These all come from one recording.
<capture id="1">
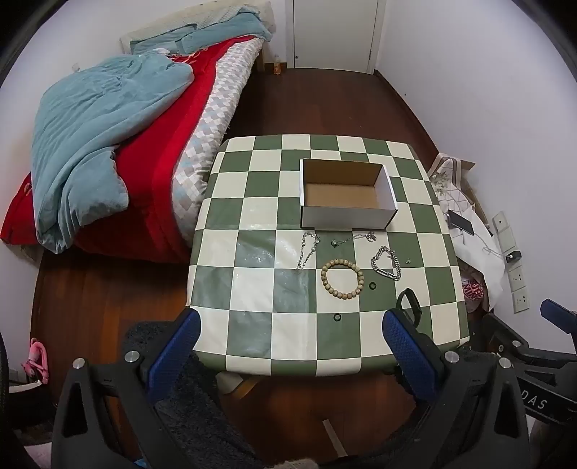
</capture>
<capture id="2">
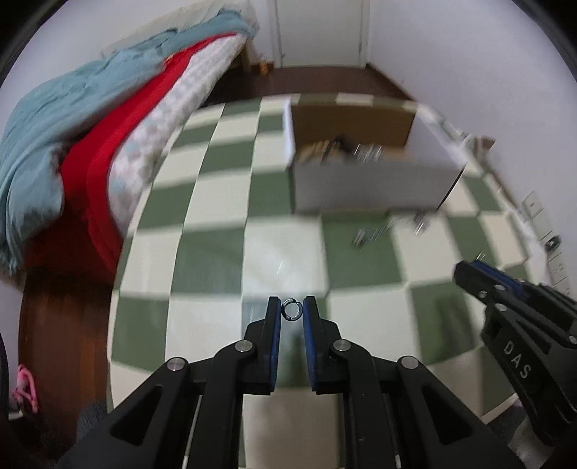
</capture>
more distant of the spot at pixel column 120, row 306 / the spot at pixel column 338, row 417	spot at pixel column 120, row 306
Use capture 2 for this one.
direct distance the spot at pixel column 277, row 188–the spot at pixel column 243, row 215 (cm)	5
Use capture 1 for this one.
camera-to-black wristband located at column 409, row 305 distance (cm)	36
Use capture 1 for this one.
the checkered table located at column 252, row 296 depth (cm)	38
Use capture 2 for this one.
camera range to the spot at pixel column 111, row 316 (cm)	18
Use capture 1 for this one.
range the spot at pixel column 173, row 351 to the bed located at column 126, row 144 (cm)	73
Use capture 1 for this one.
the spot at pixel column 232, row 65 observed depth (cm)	85
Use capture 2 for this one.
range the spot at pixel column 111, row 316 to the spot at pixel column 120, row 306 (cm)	2
